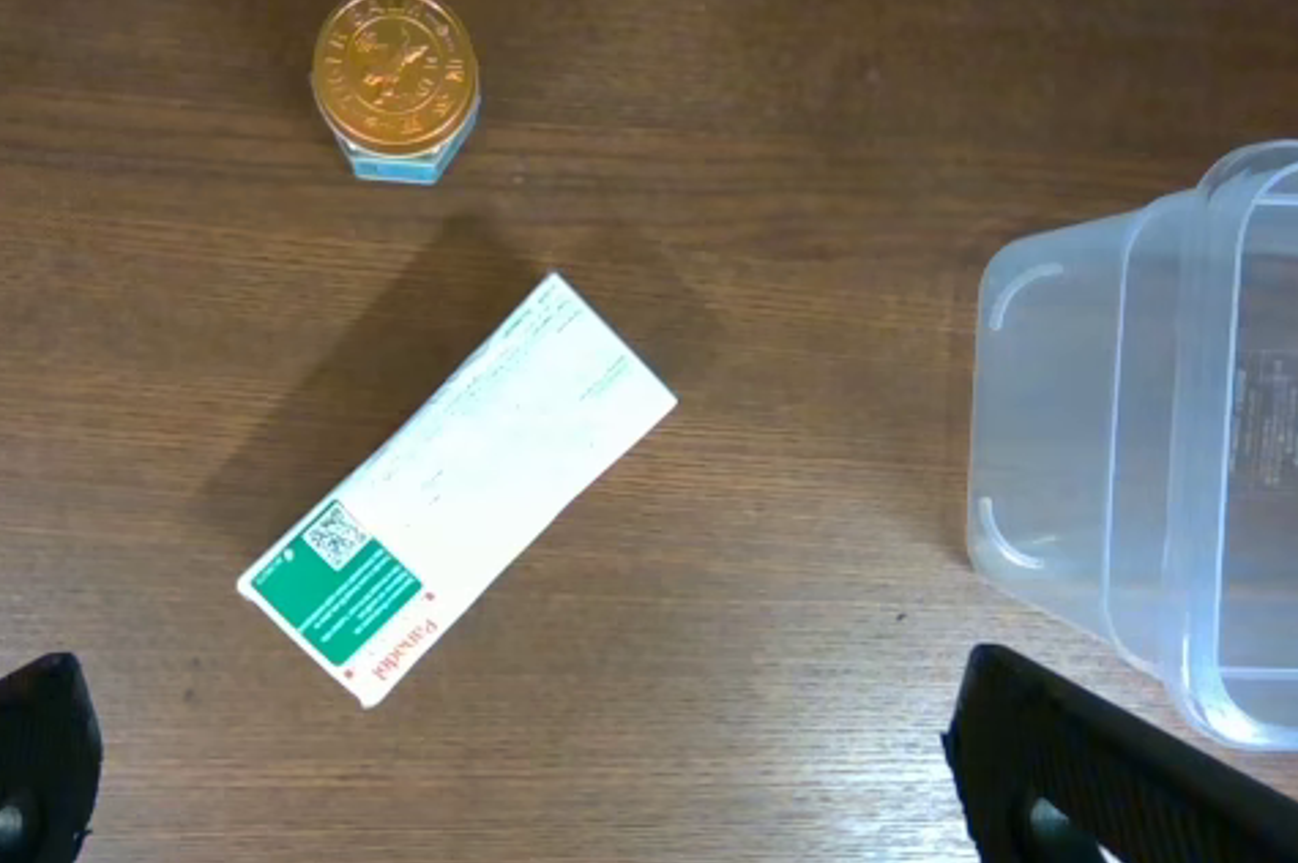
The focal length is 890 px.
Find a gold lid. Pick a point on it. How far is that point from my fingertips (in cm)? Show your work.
Where the fingertips would meet: at (525, 699), depth: about 9.5 cm
Gold lid: at (394, 64), depth: about 21.4 cm
Forward = object depth - fingertip depth = 21.4 - 9.5 = 11.9 cm
Right of the fingertips: about -3.3 cm
Down from the fingertips: about -11.1 cm
Total distance = sqrt(forward^2 + right^2 + down^2) = sqrt(11.9^2 + (-3.3)^2 + (-11.1)^2) = 16.6 cm
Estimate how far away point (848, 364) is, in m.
0.283
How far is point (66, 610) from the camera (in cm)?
25.8
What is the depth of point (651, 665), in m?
0.279
